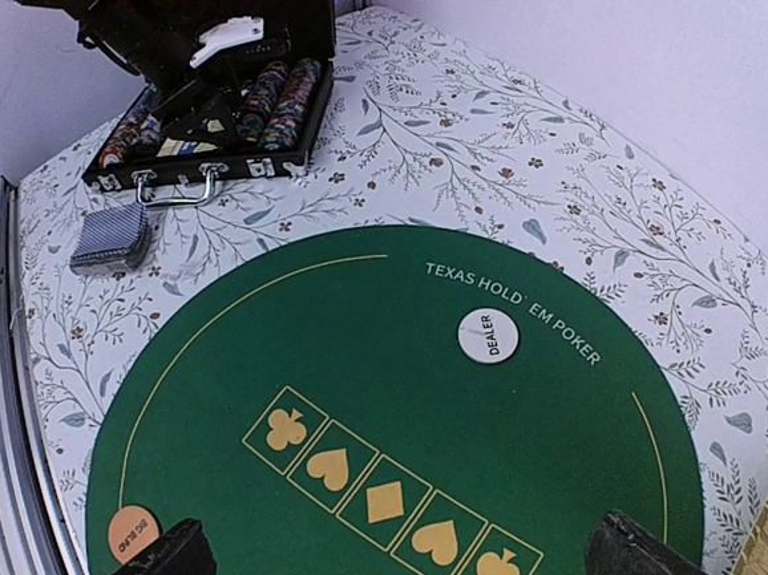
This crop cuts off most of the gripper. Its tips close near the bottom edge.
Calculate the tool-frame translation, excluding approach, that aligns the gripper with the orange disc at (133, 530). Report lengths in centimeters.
Left by 19.8 centimetres / down by 17.7 centimetres.
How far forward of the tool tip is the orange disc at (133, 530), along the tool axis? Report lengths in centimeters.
Approximately 12.0 centimetres.
